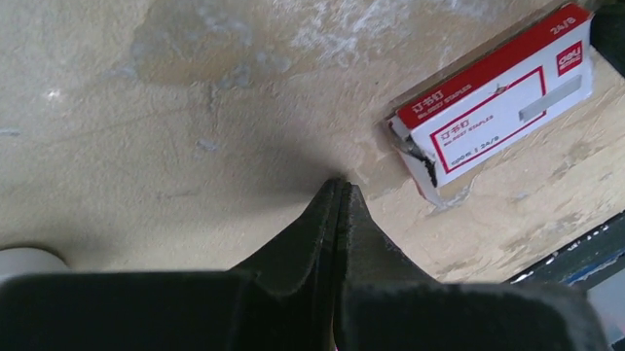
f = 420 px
Need the red-and-white box located at (529, 81)'s length. Use m. Return JSON.
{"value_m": 0.073}
What's the camera depth reading for the red-and-white box located at (529, 81) in m? Return JSON.
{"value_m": 0.137}
